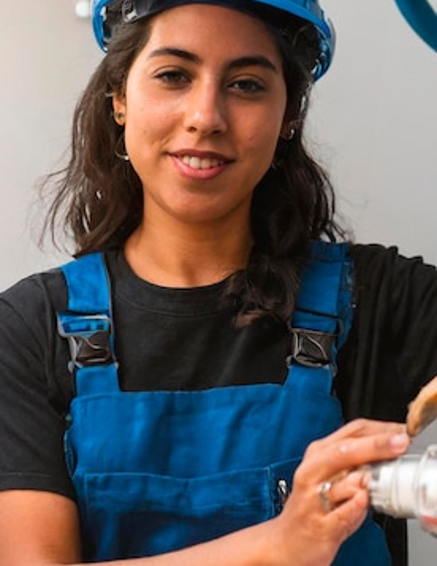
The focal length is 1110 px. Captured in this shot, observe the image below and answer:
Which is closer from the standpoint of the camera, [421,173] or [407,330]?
[407,330]

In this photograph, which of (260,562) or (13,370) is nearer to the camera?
(260,562)

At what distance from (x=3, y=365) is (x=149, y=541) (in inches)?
9.7

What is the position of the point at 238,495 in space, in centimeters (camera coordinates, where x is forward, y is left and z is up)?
(117, -2, -22)

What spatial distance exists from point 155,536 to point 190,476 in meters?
0.07

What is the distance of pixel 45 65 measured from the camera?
1.93m

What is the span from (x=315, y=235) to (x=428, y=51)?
2.04 feet

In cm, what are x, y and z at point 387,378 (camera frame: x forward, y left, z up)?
(129, -19, -11)

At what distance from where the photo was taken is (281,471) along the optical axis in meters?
1.18

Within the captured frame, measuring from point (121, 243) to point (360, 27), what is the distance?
736 mm

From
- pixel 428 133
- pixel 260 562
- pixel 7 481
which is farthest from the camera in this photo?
pixel 428 133

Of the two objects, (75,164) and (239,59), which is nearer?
(239,59)

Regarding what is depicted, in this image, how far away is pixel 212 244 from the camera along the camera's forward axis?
51.8 inches

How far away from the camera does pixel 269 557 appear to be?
2.89 ft

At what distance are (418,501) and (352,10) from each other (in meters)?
1.29

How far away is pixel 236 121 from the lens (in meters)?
1.18

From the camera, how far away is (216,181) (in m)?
1.19

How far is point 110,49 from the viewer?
1.28m

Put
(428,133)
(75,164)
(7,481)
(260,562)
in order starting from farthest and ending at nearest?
(428,133)
(75,164)
(7,481)
(260,562)

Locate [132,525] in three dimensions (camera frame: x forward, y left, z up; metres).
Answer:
(1.19, 0.09, -0.26)

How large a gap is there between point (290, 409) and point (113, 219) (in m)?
0.34

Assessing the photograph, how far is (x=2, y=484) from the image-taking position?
114 centimetres

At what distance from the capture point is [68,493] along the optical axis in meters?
1.17
